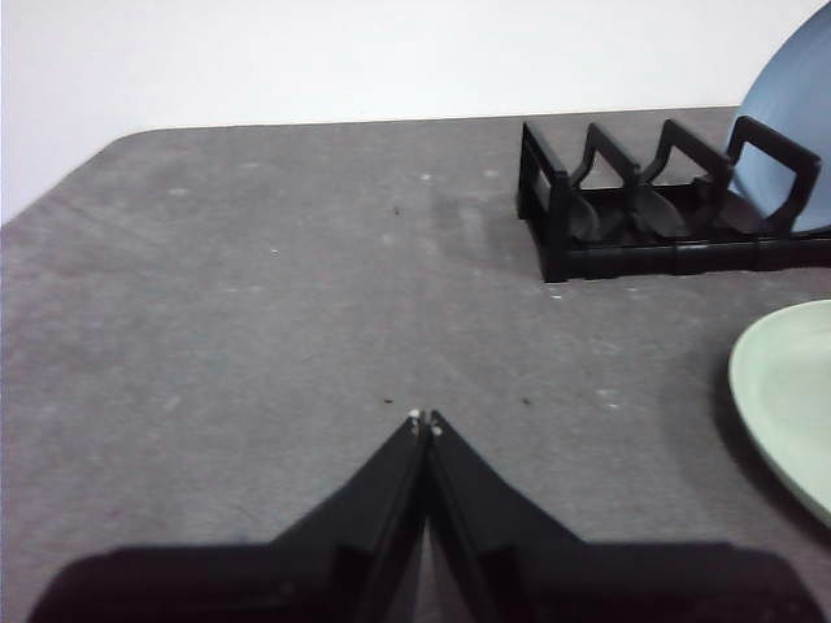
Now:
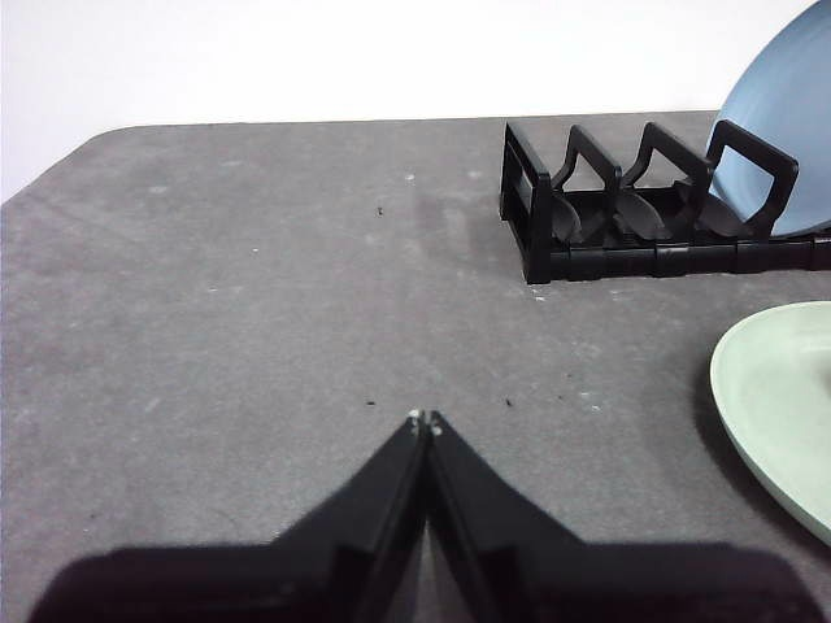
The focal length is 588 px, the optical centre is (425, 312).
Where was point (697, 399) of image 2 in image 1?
[717, 397]
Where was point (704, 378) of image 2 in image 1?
[724, 376]
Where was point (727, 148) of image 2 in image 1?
[747, 145]
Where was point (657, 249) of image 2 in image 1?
[676, 247]
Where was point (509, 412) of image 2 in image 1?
[526, 410]
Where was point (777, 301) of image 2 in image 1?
[798, 299]
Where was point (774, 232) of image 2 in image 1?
[795, 229]
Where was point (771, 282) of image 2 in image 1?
[793, 279]
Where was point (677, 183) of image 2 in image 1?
[696, 180]
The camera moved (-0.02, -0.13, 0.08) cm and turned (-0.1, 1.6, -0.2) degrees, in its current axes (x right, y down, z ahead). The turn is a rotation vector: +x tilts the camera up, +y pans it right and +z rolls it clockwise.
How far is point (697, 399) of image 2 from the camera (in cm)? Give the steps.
In image 1: (717, 397)
Lens distortion: small
With the camera's turn undone = (717, 397) rotated by (0.1, -1.6, 0.2) degrees = (696, 396)
Parallax in y = 396 - 399 = -3 px, too small to triangulate
Estimated depth: about 31.4 cm
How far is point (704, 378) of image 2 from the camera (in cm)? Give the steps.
In image 1: (724, 376)
Lens distortion: small
With the camera's turn undone = (724, 376) rotated by (0.1, -1.6, 0.2) degrees = (703, 375)
Parallax in y = 375 - 378 = -3 px, too small to triangulate
Estimated depth: about 32.8 cm
